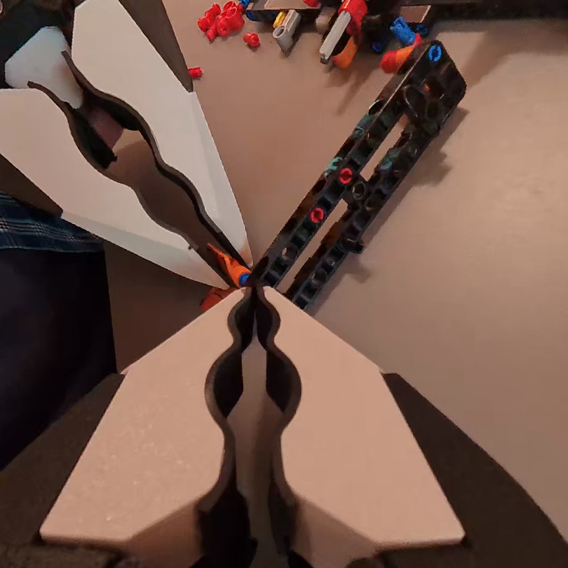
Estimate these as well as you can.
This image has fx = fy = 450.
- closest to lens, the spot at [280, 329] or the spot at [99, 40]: The spot at [280, 329]
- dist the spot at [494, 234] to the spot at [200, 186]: 99 millimeters
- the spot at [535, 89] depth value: 164 millimeters
